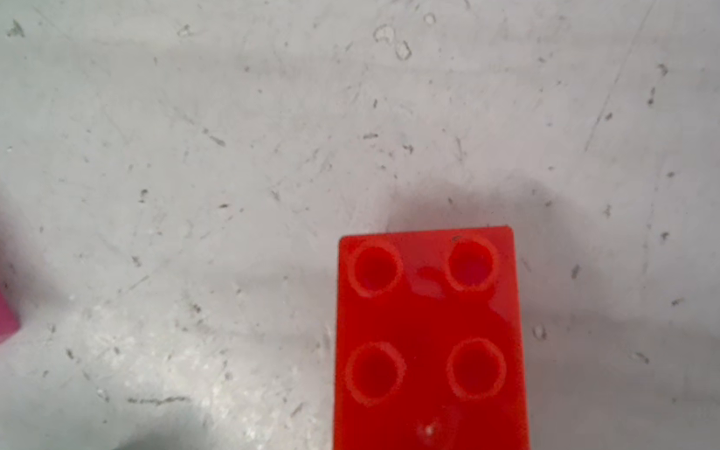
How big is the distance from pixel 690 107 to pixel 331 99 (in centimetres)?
7.4

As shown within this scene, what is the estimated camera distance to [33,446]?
142 mm

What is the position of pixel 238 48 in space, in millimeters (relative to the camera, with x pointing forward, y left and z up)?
(130, 25, 35)

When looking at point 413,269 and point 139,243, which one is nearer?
point 413,269

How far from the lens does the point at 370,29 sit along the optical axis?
0.405 ft

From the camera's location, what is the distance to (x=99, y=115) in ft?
0.449

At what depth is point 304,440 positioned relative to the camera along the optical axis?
0.423 ft

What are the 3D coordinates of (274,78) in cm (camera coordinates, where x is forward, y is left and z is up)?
(12.8, 1.7, 2.9)

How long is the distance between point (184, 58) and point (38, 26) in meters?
0.034

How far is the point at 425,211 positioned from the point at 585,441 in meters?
0.055

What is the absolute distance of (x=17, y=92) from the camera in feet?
0.462

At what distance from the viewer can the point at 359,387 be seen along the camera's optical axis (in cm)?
9.4

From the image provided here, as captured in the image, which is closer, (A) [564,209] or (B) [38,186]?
(A) [564,209]

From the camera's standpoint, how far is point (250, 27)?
0.129m

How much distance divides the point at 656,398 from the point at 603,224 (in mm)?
35

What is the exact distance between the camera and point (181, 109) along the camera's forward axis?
13.3 cm

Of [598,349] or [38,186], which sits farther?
[38,186]

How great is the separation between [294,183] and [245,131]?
0.58 inches

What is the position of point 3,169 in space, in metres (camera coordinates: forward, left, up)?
(0.142, 0.077, 0.012)

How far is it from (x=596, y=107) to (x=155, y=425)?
0.113 m

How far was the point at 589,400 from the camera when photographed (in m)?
0.116
